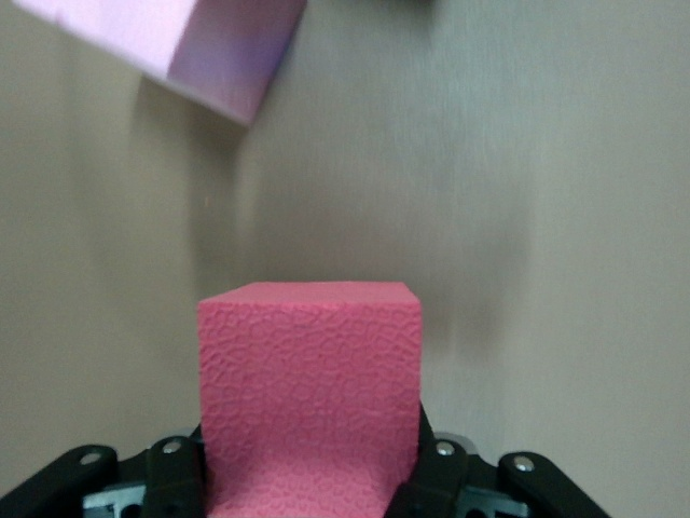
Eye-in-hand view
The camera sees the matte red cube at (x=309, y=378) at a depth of 10.5 cm.
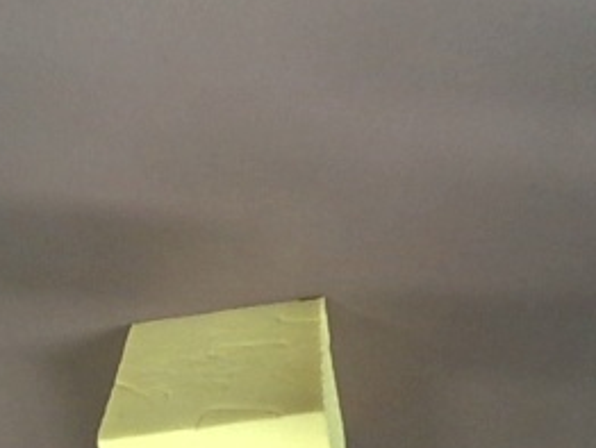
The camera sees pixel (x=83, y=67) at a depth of 25.4 cm.
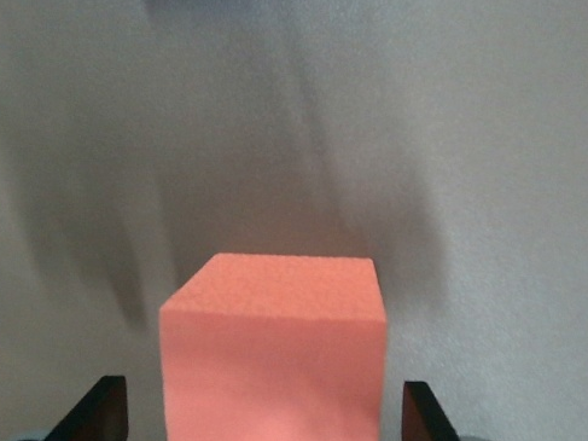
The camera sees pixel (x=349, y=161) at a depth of 17.1 cm.
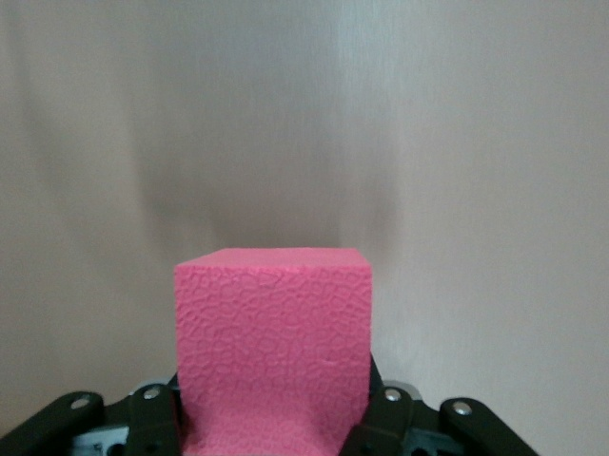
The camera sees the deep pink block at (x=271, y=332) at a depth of 10.4 cm.
